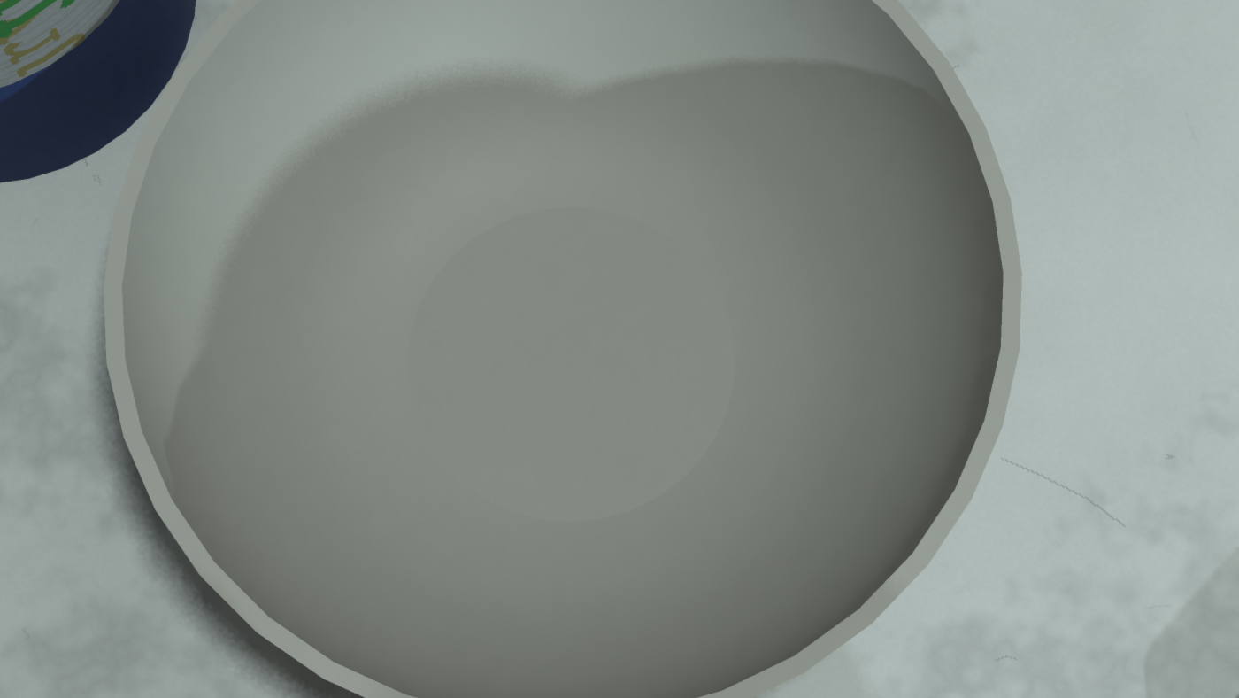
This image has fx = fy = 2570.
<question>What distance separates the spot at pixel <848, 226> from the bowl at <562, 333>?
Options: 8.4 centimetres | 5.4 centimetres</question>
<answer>5.4 centimetres</answer>
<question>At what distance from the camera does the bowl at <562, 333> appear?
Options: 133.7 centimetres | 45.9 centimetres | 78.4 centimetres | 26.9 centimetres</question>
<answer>45.9 centimetres</answer>
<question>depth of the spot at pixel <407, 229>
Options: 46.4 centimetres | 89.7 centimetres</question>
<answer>46.4 centimetres</answer>
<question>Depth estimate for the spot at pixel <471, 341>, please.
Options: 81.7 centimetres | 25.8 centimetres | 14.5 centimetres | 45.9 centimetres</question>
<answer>45.9 centimetres</answer>
